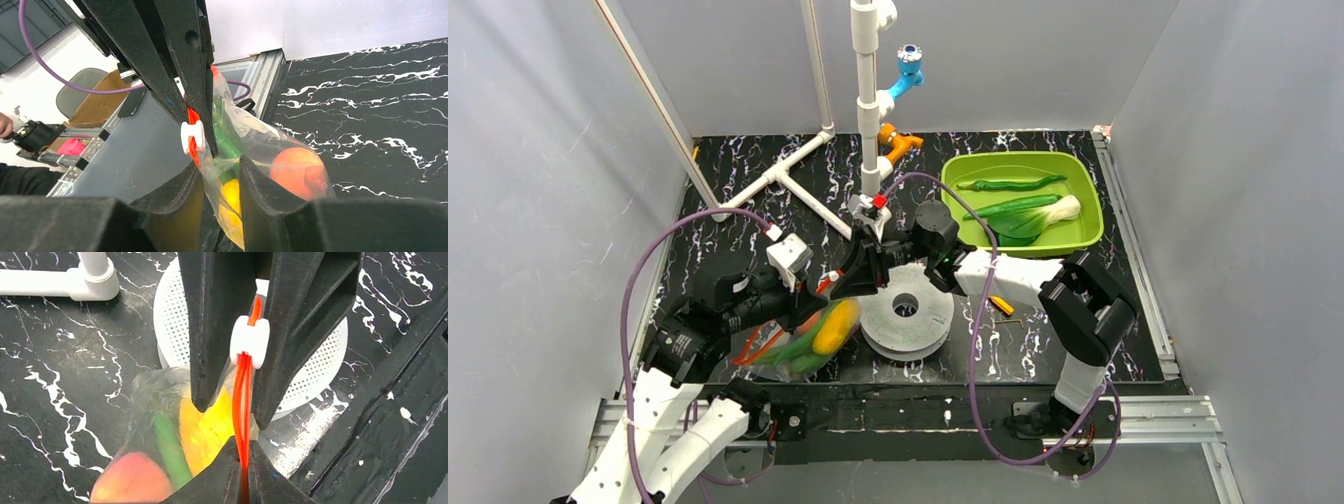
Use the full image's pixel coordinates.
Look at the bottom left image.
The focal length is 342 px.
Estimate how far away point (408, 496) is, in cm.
40.2
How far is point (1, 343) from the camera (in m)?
0.351
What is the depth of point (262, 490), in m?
0.085
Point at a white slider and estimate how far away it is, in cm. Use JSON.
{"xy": [249, 342], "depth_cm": 11.6}
